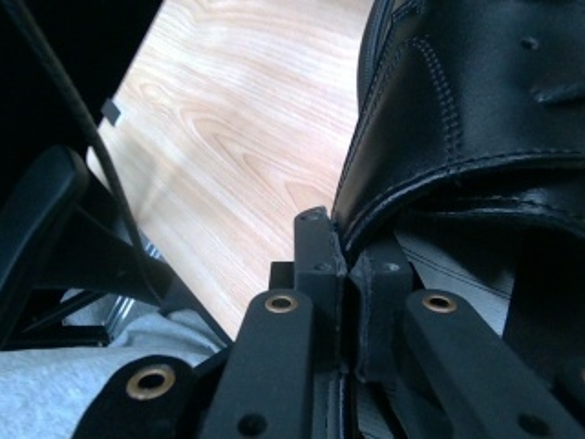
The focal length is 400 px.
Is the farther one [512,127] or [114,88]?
[114,88]

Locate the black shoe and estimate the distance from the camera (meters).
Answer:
[510,154], 0.078 meters

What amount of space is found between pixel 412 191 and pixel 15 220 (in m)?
0.46

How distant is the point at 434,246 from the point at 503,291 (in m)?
0.04

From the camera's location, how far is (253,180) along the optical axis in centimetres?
34.3

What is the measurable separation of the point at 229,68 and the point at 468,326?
0.38 metres

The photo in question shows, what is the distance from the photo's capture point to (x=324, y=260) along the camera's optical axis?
8.5 cm

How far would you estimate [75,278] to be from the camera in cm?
45.8

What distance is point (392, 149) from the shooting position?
0.307ft

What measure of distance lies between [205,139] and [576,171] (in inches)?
13.79

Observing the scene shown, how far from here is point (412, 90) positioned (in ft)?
0.33

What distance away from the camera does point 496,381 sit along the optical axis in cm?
5.3

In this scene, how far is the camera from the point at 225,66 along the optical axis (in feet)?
1.31

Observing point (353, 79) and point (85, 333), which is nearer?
point (353, 79)

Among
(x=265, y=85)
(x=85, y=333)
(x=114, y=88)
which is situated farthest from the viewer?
(x=85, y=333)

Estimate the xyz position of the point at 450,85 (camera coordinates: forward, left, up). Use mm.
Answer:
(92, -37, 31)

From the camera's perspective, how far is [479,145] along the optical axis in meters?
0.08

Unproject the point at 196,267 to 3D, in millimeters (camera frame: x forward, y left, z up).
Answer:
(361, 86, -44)
